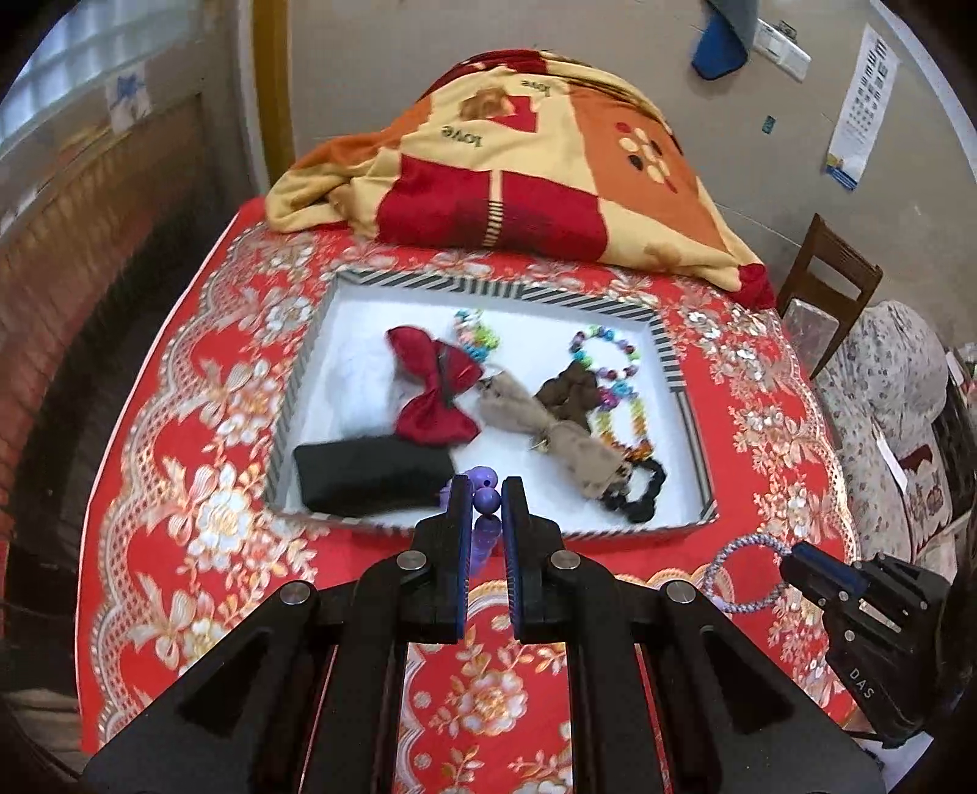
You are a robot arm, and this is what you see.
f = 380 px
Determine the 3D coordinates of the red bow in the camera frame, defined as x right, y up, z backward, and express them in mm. [-38, -14, -261]
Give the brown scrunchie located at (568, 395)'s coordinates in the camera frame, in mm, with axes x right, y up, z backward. [70, 4, -305]
